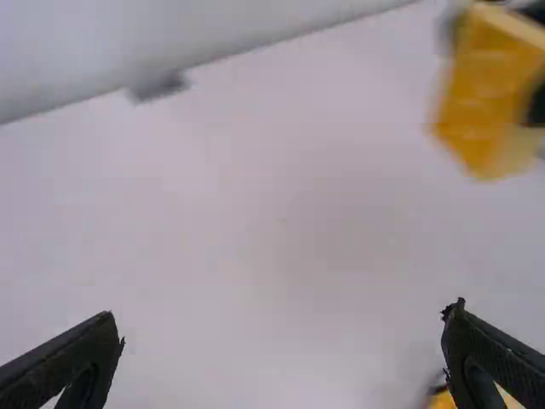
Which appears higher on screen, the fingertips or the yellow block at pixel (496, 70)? The yellow block at pixel (496, 70).
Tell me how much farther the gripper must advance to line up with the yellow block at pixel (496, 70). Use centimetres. About 5.3 cm.
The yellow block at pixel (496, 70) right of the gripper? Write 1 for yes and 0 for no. 1
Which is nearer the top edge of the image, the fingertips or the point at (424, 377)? The fingertips.
